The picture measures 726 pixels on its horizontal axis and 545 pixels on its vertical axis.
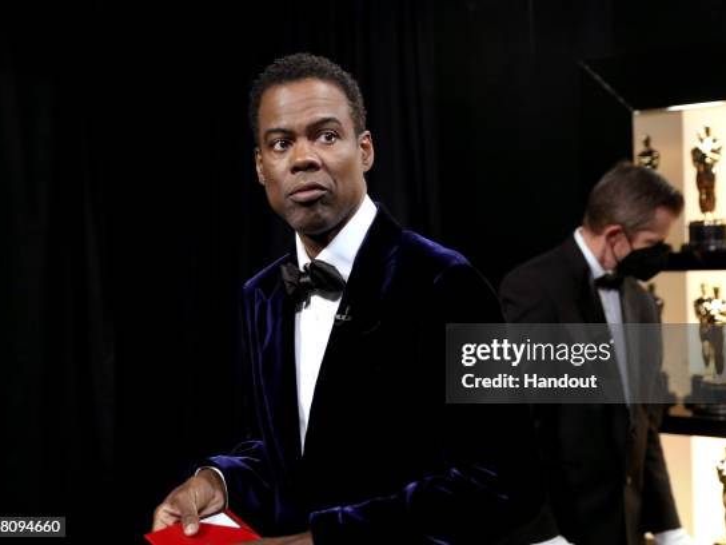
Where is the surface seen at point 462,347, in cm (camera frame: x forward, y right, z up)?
(127, 14, -11)

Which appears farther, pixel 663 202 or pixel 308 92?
pixel 663 202

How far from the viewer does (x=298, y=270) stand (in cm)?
134

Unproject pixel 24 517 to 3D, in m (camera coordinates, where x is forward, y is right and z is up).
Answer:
(2.59, -0.98, -0.71)

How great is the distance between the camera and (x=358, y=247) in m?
1.29

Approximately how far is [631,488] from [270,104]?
6.11ft

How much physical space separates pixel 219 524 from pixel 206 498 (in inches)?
2.7

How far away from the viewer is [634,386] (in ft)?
8.84

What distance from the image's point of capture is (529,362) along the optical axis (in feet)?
5.82

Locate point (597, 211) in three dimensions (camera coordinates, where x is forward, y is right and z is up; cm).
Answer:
(274, 72, 19)

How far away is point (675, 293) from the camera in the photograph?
9.65 feet

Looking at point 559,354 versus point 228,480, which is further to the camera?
point 559,354

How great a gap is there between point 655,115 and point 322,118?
2.05 metres

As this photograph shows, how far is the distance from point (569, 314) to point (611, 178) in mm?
515

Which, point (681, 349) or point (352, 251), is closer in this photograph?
point (352, 251)

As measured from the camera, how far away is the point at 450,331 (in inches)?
48.2

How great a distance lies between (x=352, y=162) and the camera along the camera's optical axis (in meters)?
1.26

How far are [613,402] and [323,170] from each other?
1567 millimetres

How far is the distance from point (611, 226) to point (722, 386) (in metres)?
0.61

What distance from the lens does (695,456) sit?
2.99 metres

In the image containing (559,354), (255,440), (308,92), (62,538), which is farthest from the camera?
(62,538)

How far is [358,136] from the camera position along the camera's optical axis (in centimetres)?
128

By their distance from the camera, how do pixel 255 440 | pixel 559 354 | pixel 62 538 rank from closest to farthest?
pixel 255 440, pixel 559 354, pixel 62 538
